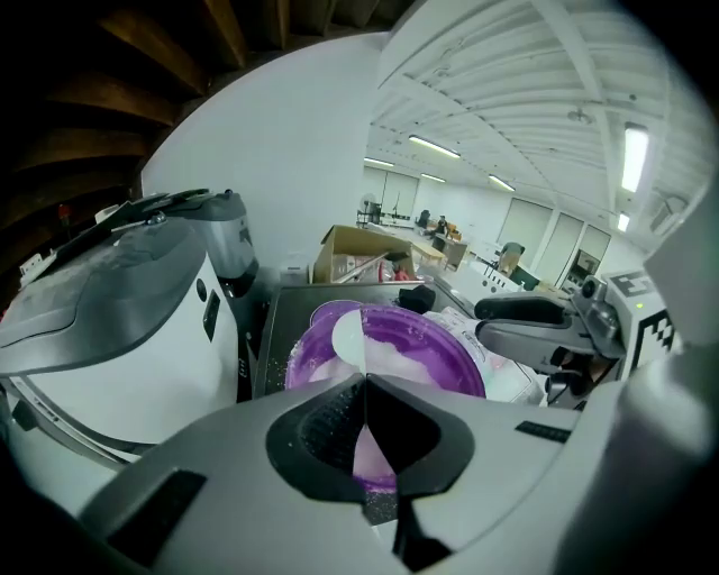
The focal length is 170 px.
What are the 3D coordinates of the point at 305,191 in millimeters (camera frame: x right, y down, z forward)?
(-407, -719, 1105)

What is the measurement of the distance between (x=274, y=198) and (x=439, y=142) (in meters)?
3.58

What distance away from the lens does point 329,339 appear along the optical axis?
0.588ft

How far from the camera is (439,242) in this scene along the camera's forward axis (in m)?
3.98

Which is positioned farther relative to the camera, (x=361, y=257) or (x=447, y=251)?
(x=447, y=251)

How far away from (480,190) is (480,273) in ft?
12.32

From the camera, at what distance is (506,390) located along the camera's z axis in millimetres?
271

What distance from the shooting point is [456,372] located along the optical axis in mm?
156

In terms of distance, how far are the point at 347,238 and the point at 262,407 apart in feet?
3.11

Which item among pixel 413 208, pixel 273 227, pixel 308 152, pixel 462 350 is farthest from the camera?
pixel 413 208

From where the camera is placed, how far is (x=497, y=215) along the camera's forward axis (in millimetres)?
3942

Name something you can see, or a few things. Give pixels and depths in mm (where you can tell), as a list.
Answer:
- powder (393, 357): 204 mm
- washing machine (125, 337)
- tub (444, 348): 175 mm
- white scoop (347, 337): 134 mm

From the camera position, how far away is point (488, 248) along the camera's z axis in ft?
14.56

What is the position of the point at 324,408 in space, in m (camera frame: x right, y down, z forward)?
(-0.017, 0.055, 0.069)

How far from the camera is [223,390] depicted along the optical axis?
0.961ft

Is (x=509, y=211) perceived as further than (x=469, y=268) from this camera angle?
Yes

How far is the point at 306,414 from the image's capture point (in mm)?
60

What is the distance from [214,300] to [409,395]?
19.58 inches
